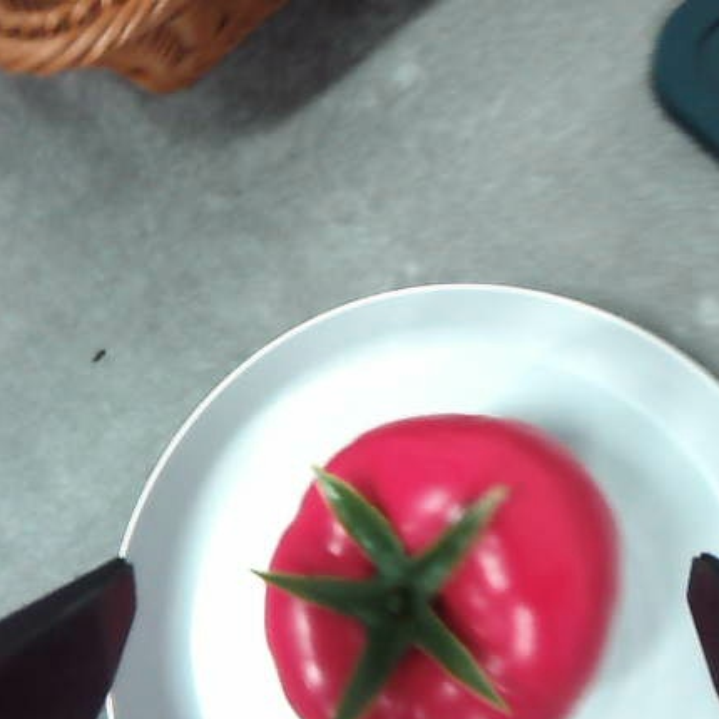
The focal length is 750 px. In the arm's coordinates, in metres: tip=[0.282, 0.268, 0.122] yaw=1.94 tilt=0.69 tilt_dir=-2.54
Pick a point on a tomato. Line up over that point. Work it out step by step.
Tomato: at (519, 606)
Going straight down, the gripper lands at: (437, 587)
Gap right in the picture ≈ 0.015 m
Gap up in the picture ≈ -0.003 m
Picture right, in the arm's axes = (cos(yaw), sin(yaw)) = (cos(1.94), sin(1.94)) = (-0.361, 0.933)
Picture up, in the arm's axes = (-sin(yaw), cos(yaw)) = (-0.933, -0.361)
Move = gap right × picture right + gap up × picture up = 0.015 × (-0.361, 0.933) + (-0.003) × (-0.933, -0.361) = (-0.003, 0.015) m
New position = tip + move = (0.282, 0.268) + (-0.003, 0.015) = (0.279, 0.283) m
Distance to move = √((-0.003)² + 0.015²) = 0.015 m
Lined up to begin with (within 0.02 m)? 0.015 < 0.02, so yes
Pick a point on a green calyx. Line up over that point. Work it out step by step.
Green calyx: at (392, 601)
Going straight down, the gripper lands at: (437, 587)
Gap right in the picture ≈ -0.009 m
Gap up in the picture ≈ -0.002 m
Picture right, in the arm's axes = (cos(yaw), sin(yaw)) = (cos(1.94), sin(1.94)) = (-0.361, 0.933)
Picture up, in the arm's axes = (-sin(yaw), cos(yaw)) = (-0.933, -0.361)
Move = gap right × picture right + gap up × picture up = -0.009 × (-0.361, 0.933) + (-0.002) × (-0.933, -0.361) = (0.005, -0.008) m
New position = tip + move = (0.282, 0.268) + (0.005, -0.008) = (0.287, 0.260) m
Distance to move = √(0.005² + (-0.008)²) = 0.009 m
Lined up to begin with (within 0.02 m)? 0.009 < 0.02, so yes
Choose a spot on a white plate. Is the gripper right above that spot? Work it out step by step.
White plate: at (696, 480)
Going straight down, the gripper lands at: (437, 587)
Gap right in the picture ≈ 0.061 m
Gap up in the picture ≈ 0.032 m
Picture right, in the arm's axes = (cos(yaw), sin(yaw)) = (cos(1.94), sin(1.94)) = (-0.361, 0.933)
Picture up, in the arm's axes = (-sin(yaw), cos(yaw)) = (-0.933, -0.361)
Move = gap right × picture right + gap up × picture up = 0.061 × (-0.361, 0.933) + 0.032 × (-0.933, -0.361) = (-0.052, 0.045) m
New position = tip + move = (0.282, 0.268) + (-0.052, 0.045) = (0.230, 0.313) m
Distance to move = √((-0.052)² + 0.045²) = 0.069 m
Lined up (within 0.02 m)? 0.069 ≥ 0.02, so no
